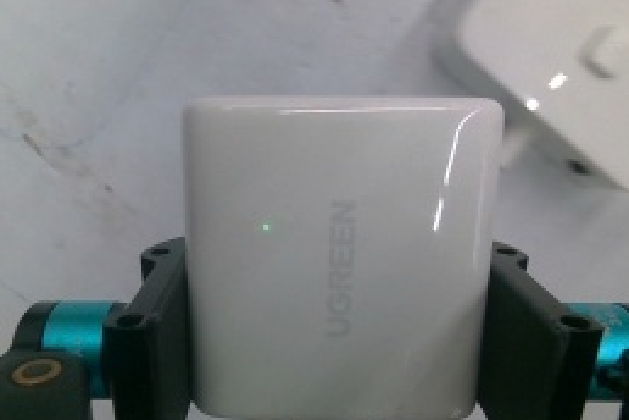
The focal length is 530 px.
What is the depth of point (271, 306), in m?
0.09
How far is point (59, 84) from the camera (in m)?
0.20
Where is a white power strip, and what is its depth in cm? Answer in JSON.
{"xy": [622, 64], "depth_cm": 16.2}
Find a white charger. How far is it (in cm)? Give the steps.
Location: (342, 184)
Opposite edges: (188, 260), (488, 260)
Apparent span = 488 − 188 = 300 px
True span ≈ 4.9 cm
Depth = focal length × true span ÷ apparent span = 530 × 4.9 ÷ 300 = 8.7 cm
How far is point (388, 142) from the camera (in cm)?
8.1
